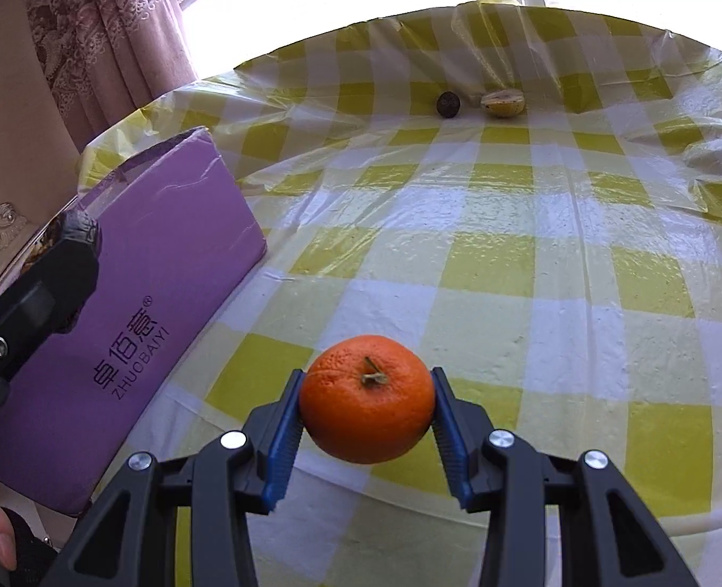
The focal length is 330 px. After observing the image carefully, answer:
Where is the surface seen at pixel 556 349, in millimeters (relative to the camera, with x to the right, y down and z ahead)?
(97, 28, 141)

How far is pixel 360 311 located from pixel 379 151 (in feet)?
0.80

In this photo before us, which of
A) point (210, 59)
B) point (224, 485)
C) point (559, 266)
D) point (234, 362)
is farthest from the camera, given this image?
point (210, 59)

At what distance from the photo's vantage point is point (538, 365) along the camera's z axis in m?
0.14

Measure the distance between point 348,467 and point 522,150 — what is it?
325 millimetres

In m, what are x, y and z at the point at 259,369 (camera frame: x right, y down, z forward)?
(-0.060, 0.045, 0.186)

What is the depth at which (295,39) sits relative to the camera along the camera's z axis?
0.47 m

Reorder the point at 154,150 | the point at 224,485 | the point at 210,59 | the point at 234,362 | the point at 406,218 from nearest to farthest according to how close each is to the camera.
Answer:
the point at 224,485, the point at 234,362, the point at 406,218, the point at 154,150, the point at 210,59

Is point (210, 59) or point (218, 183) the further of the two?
point (210, 59)

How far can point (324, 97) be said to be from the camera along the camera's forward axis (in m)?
0.46

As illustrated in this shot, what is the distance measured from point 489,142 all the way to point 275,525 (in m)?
0.38

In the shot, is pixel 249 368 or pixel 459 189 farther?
pixel 459 189

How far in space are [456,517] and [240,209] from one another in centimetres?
24.5

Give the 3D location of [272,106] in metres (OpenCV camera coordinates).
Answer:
(-0.138, -0.288, 0.434)

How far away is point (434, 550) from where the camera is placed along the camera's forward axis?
0.10m

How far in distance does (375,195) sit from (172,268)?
0.18m

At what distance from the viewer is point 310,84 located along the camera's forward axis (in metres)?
0.46

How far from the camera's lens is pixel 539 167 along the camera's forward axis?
10.13 inches

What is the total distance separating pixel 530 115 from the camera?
35.1 centimetres

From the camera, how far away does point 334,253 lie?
0.797 ft

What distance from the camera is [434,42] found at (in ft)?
1.18

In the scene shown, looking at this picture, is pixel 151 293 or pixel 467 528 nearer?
pixel 467 528

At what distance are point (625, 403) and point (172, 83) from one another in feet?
2.37
